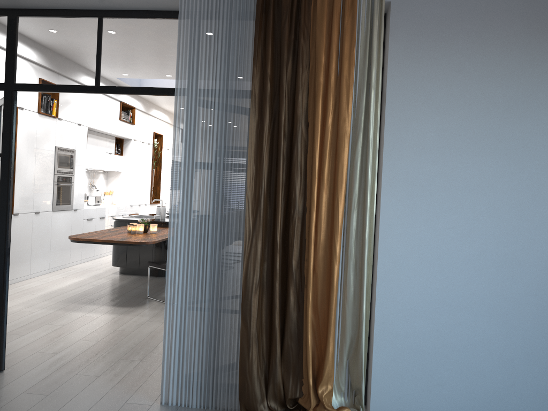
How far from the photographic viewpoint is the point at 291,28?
9.90 ft

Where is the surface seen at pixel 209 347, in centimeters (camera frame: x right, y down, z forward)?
(-42, 101, 313)

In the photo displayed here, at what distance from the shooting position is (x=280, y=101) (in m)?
2.96

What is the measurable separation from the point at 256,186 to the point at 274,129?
0.38 m

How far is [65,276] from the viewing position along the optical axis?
7122mm

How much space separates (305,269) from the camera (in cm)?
301

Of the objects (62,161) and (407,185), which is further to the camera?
(62,161)

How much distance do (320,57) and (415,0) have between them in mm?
721

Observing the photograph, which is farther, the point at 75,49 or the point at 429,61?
the point at 75,49

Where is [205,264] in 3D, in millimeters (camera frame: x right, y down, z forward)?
(-448, 466, 3116)

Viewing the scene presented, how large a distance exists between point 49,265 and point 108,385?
14.9ft

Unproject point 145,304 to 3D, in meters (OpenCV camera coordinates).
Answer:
(-1.54, 1.34, 5.69)

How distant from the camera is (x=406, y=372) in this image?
304cm

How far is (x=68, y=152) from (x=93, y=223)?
5.24ft

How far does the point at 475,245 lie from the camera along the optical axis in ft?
9.83

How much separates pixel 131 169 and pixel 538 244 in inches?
345

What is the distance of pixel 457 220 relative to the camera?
3.01m

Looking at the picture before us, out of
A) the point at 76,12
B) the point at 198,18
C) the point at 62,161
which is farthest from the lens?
the point at 62,161

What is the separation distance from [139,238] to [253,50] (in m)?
3.37

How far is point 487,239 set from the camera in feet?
9.82

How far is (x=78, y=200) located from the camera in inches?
319

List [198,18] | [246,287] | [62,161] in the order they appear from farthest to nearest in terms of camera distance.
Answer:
[62,161]
[198,18]
[246,287]
